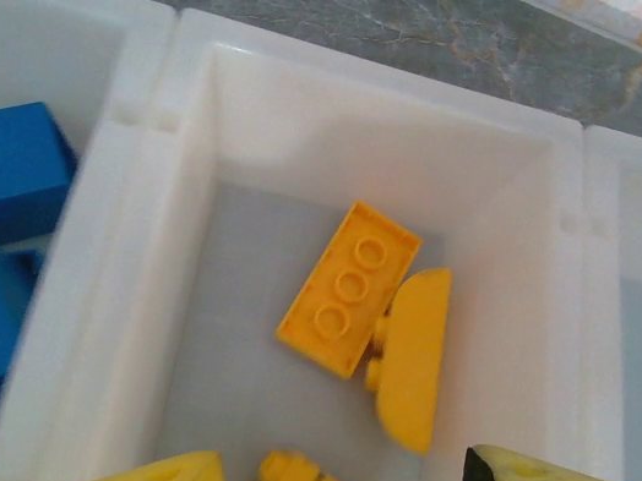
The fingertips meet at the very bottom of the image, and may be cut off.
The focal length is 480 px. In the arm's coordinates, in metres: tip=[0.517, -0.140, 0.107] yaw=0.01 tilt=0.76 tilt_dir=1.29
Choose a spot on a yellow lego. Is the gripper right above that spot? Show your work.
Yellow lego: pixel (354, 280)
Spot straight below the gripper: (294, 458)
Error right in the picture ≈ 0.026 m
Error up in the picture ≈ 0.063 m
Picture right, in the arm's axes = (cos(yaw), sin(yaw)) = (cos(0.01), sin(0.01)) = (1.000, 0.010)
Picture up, in the arm's axes = (-sin(yaw), cos(yaw)) = (-0.010, 1.000)
Move = error right · picture right + error up · picture up = 0.026 · (1.000, 0.010) + 0.063 · (-0.010, 1.000) = (0.025, 0.063) m
New position = tip + move = (0.517, -0.140) + (0.025, 0.063) = (0.542, -0.077) m
Distance to move = √(0.025² + 0.063²) = 0.068 m
Lined up (within 0.02 m)? 0.068 ≥ 0.02, so no
